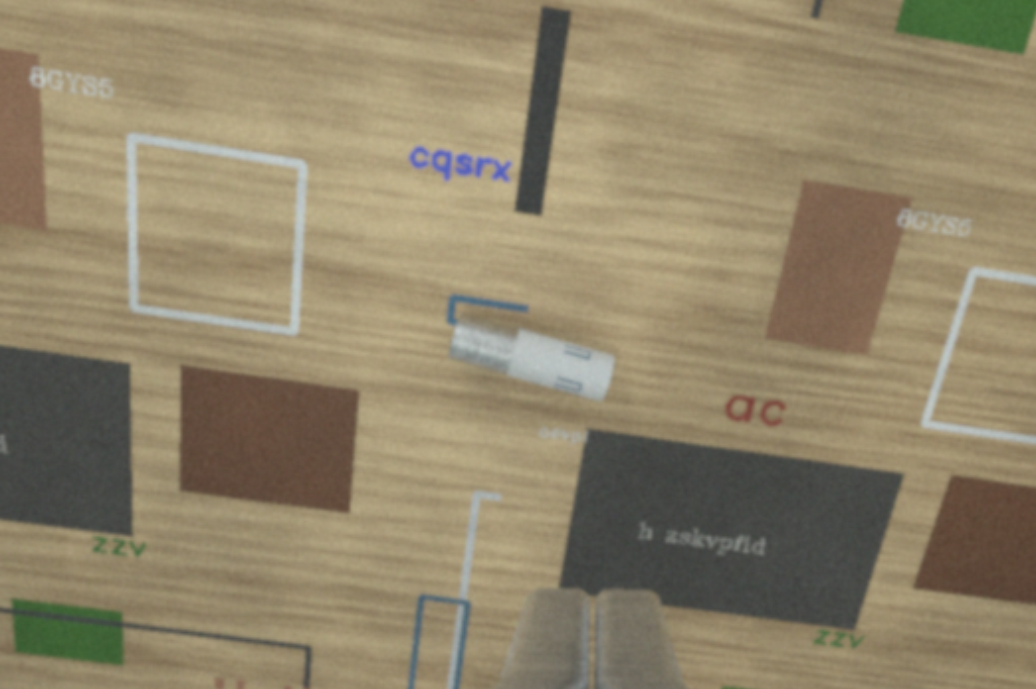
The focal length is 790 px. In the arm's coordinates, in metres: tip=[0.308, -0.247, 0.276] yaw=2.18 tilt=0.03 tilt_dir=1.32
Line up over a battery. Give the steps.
Battery: pixel (531, 357)
Where the gripper would land: (585, 258)
Gap right in the image ~ -0.022 m
Gap up in the image ~ -0.038 m
Image right, in the arm's axes = (cos(yaw), sin(yaw)) = (cos(2.18), sin(2.18)) = (-0.572, 0.820)
Image up, in the arm's axes = (-sin(yaw), cos(yaw)) = (-0.820, -0.572)
Move = gap right * image right + gap up * image up = -0.022 * (-0.572, 0.820) + (-0.038) * (-0.820, -0.572) = (0.044, 0.004) m
Target = tip + move = (0.308, -0.247) + (0.044, 0.004) = (0.352, -0.243) m
Length of the move = sqrt(0.044**2 + 0.004**2) = 0.044 m
Lined up before moving (within 0.02 m)? 0.044 >= 0.02, so no
